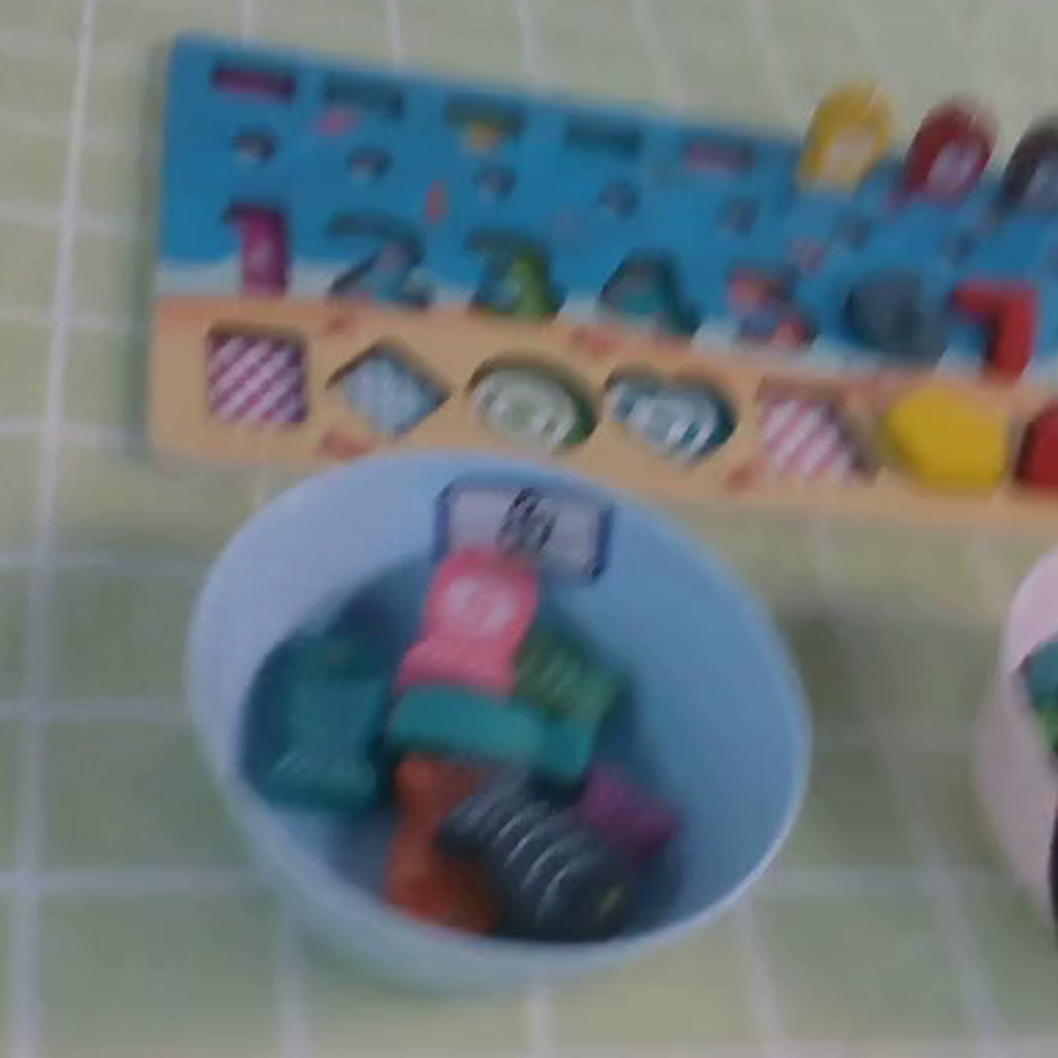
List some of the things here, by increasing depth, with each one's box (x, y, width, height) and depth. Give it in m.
1. black toy piece: [436, 770, 197, 173], 0.313 m
2. orange toy piece: [384, 754, 115, 181], 0.317 m
3. teal toy piece: [384, 685, 161, 80], 0.333 m
4. teal toy piece: [241, 636, 151, 175], 0.338 m
5. pink toy piece: [576, 767, 104, 94], 0.339 m
6. light blue bowl: [186, 452, 625, 540], 0.349 m
7. pink toy piece: [397, 548, 143, 148], 0.352 m
8. yellow toy piece: [880, 384, 131, 107], 0.456 m
9. red toy piece: [951, 280, 85, 101], 0.512 m
10. yellow toy piece: [798, 82, 96, 107], 0.531 m
11. red toy piece: [899, 99, 96, 104], 0.543 m

